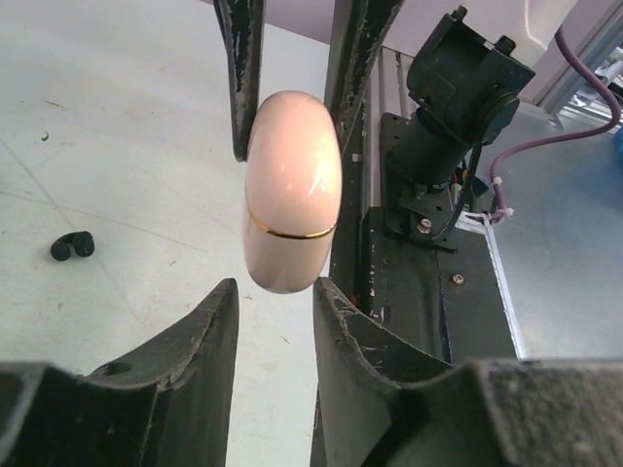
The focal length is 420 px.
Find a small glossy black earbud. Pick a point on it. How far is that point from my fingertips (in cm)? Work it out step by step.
Where the fingertips would meet: at (272, 284), depth ≈ 14.9 cm
Small glossy black earbud: at (80, 238), depth ≈ 27.4 cm
Forward = object depth - fingertip depth = 27.4 - 14.9 = 12.5 cm
Right of the fingertips ≈ -12.8 cm
Down from the fingertips ≈ -1.5 cm
Straight-line distance = √(forward² + right² + down²) = √(12.5² + (-12.8)² + (-1.5)²) = 18.0 cm
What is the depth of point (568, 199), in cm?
49.6
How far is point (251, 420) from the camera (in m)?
0.240
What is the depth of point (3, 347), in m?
0.230
